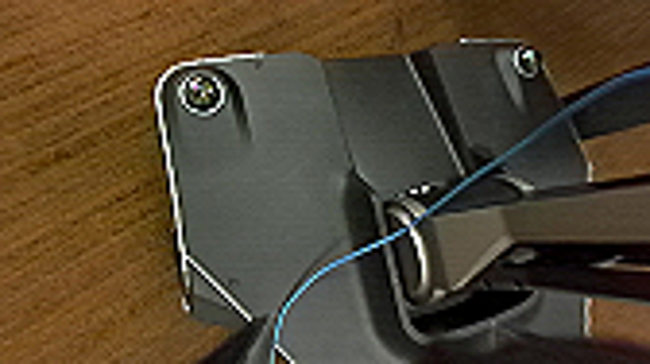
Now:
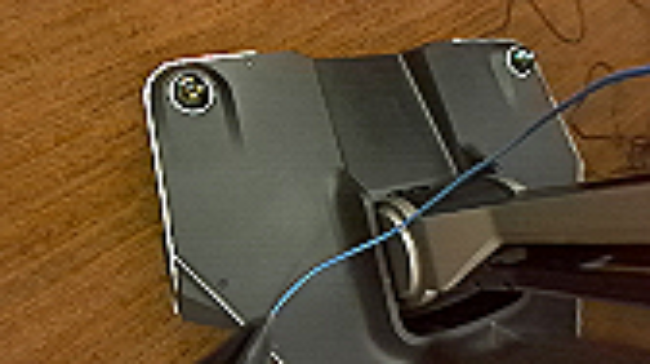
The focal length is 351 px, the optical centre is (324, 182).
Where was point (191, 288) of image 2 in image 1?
[202, 285]
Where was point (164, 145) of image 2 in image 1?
[175, 145]
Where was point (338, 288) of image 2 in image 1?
[346, 287]
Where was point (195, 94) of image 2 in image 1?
[204, 94]
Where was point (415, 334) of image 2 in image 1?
[421, 332]
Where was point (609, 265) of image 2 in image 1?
[620, 264]
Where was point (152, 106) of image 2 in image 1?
[164, 106]
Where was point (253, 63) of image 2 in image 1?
[262, 64]
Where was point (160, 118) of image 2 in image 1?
[172, 118]
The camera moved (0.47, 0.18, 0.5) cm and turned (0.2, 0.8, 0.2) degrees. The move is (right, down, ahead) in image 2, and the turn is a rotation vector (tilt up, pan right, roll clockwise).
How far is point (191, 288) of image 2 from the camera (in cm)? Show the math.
In image 1: (202, 285)
Lens distortion: small
Corrected for the turn = (202, 285) rotated by (-0.2, -0.8, -0.2) degrees = (197, 287)
Parallax in x = 197 − 191 = 6 px, too small to triangulate
Depth ≈ 38.7 cm
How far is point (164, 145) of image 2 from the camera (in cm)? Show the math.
In image 1: (175, 145)
Lens distortion: small
Corrected for the turn = (175, 145) rotated by (-0.2, -0.8, -0.2) degrees = (169, 147)
Parallax in x = 169 − 164 = 5 px, too small to triangulate
Depth ≈ 41.7 cm
